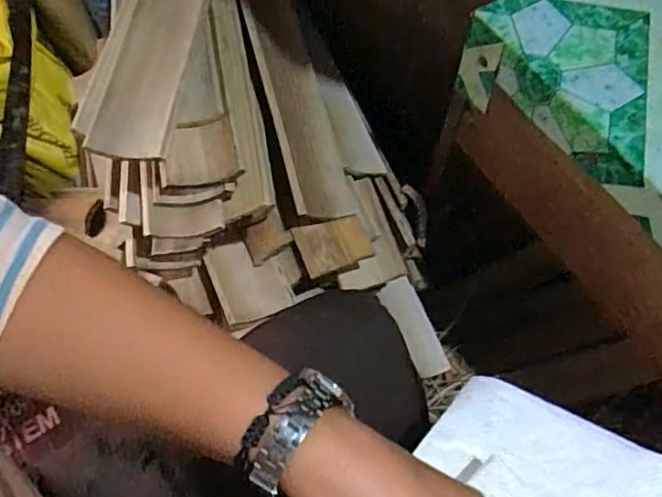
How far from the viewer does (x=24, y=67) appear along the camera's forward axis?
31.79 inches

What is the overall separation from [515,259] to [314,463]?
58.1 centimetres

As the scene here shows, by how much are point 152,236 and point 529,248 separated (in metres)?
0.475

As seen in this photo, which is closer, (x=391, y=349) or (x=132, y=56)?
(x=132, y=56)

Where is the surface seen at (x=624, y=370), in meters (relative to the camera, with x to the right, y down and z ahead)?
(0.411, 0.171, 0.826)

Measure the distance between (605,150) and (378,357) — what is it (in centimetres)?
30.1

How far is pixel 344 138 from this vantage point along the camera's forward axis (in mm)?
650

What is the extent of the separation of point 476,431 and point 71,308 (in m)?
0.329

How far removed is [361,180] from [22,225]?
0.411 metres

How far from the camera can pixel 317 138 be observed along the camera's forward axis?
2.048 ft

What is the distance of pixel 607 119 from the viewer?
40.9 cm

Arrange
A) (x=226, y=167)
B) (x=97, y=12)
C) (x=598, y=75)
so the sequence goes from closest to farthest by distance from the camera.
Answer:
(x=598, y=75)
(x=226, y=167)
(x=97, y=12)

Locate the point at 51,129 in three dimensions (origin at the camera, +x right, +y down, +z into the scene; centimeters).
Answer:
(-42.5, -18.1, 90.0)

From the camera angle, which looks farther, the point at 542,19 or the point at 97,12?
the point at 97,12

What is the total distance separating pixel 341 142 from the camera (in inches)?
25.41

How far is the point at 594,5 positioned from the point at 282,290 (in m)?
0.379

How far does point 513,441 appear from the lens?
0.464m

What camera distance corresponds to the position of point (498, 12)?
0.451m

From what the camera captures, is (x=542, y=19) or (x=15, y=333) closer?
(x=15, y=333)

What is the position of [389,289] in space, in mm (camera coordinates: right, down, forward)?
(69, 48, 694)

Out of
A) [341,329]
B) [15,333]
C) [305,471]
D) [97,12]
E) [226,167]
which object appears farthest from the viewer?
[97,12]

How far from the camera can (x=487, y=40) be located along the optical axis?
17.87 inches

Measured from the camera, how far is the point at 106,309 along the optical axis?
281mm
